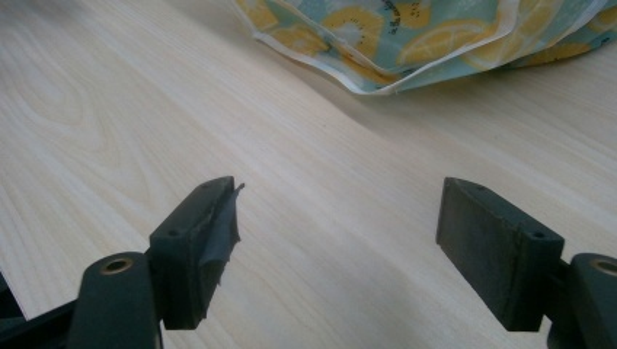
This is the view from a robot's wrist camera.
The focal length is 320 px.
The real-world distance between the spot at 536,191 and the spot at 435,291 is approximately 7.2 cm.
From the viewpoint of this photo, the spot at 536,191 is 14.8 cm away.
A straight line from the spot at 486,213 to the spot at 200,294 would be 6.9 cm long.
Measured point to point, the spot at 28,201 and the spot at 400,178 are 18.8 cm apart.
